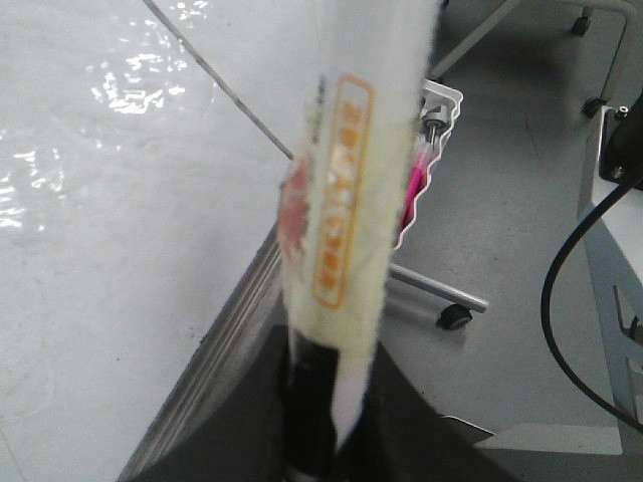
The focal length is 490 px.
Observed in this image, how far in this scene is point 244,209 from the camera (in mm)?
207

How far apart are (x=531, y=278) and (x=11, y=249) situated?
1.335 metres

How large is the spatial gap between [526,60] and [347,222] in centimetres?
198.8

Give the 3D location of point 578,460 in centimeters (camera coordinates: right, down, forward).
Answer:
(29.7, 27.8, 58.0)

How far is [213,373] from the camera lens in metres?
0.180

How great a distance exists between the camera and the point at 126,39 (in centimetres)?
17.9

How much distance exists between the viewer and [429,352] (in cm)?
116.5

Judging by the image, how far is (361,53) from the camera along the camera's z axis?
65mm

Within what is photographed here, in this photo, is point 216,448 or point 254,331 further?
point 254,331

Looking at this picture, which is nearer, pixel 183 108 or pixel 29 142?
pixel 29 142

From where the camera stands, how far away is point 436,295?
1.242 meters

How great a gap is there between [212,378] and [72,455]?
49 mm

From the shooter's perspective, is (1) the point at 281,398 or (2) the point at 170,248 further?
(2) the point at 170,248

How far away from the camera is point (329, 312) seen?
0.075 m

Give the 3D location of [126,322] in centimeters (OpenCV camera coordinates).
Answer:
(-6.4, 3.3, 16.4)

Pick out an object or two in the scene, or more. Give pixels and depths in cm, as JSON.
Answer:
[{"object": "barrel", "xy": [346, 200], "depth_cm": 7.0}]

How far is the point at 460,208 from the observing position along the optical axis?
141.9 cm

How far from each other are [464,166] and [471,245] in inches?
11.25
